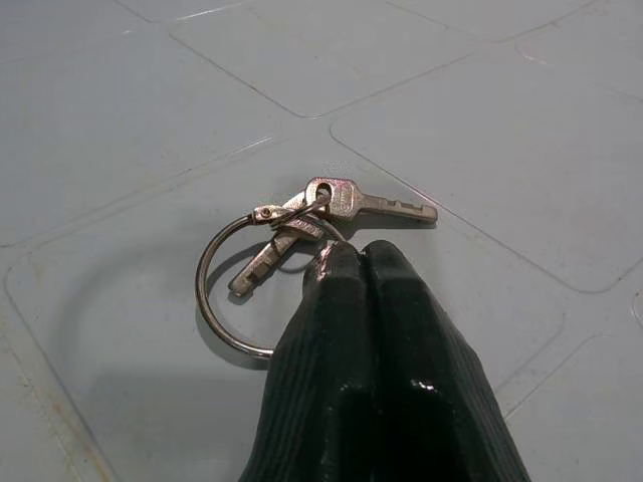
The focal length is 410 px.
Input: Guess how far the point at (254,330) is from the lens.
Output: Depth: 0.091 metres.
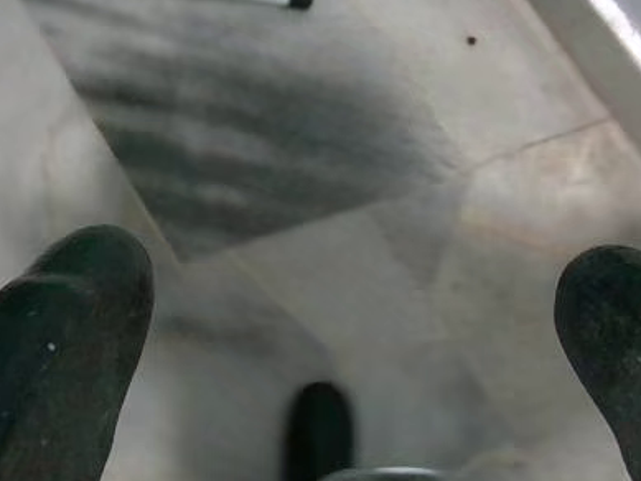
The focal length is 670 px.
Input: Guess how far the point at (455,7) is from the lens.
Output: Depth: 0.762 metres.
